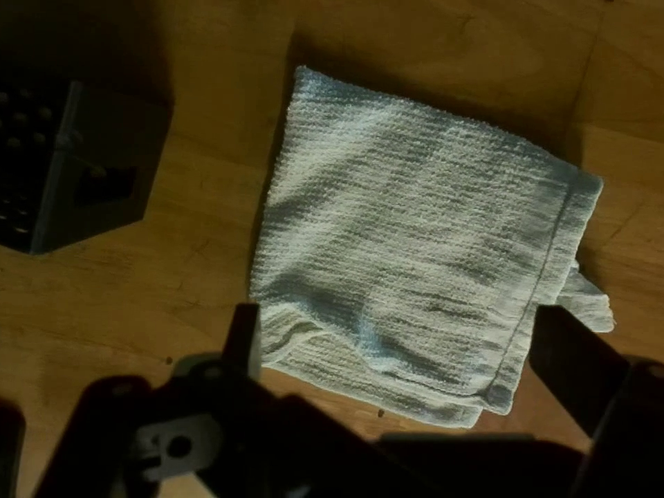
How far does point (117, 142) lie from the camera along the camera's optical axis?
0.850ft

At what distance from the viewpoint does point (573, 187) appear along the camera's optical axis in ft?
1.02

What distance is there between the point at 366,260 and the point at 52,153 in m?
0.20

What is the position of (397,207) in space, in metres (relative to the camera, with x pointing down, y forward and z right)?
(-0.027, 0.331, 0.042)

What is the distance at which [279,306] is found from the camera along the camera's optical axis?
33.8cm

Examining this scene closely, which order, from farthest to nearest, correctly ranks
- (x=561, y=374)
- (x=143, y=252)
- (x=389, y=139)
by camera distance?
(x=143, y=252) > (x=389, y=139) > (x=561, y=374)

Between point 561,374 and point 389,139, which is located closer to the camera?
point 561,374

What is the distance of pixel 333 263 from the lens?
0.34 meters

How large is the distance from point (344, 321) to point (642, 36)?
0.26 m

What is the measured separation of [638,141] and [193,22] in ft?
0.98

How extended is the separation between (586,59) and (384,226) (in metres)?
0.17

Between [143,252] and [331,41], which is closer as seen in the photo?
[331,41]

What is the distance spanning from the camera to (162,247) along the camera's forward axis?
0.35 meters

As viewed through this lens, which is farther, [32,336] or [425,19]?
[32,336]

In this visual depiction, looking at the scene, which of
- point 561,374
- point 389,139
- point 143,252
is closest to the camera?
point 561,374

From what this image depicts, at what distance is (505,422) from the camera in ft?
1.25

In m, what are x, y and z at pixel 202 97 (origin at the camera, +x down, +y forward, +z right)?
(-0.101, 0.333, -0.086)

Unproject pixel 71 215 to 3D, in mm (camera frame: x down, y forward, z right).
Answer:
(-16, 236, -125)

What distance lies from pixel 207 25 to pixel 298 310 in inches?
7.67

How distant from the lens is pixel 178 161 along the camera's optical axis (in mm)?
340

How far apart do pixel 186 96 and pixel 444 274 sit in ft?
0.69

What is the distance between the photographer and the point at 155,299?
357 mm

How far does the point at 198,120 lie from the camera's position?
1.101 ft
